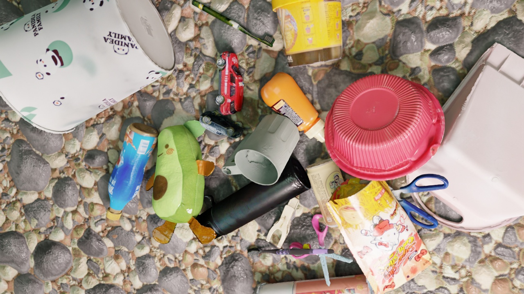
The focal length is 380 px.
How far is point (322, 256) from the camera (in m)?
0.698
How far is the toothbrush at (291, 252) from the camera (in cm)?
72.6
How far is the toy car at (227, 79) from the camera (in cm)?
71.5
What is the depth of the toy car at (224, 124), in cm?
73.7
